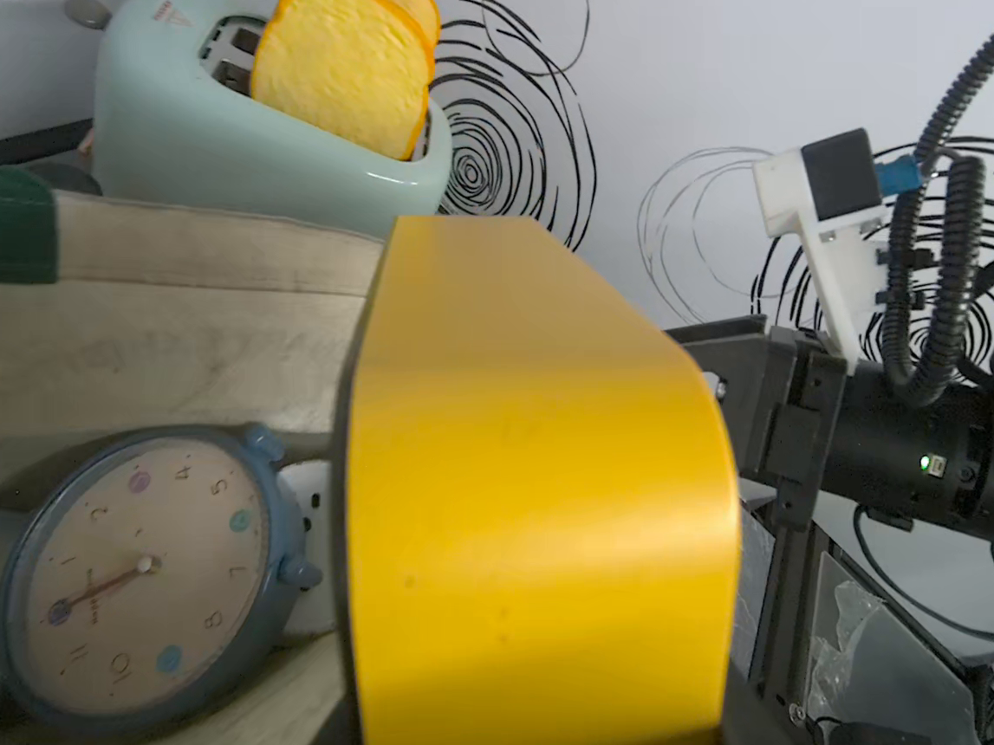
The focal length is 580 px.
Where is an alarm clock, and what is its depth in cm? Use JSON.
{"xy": [154, 577], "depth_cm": 26.9}
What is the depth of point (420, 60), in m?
0.386
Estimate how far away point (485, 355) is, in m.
0.068
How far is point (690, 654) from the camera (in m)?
0.063
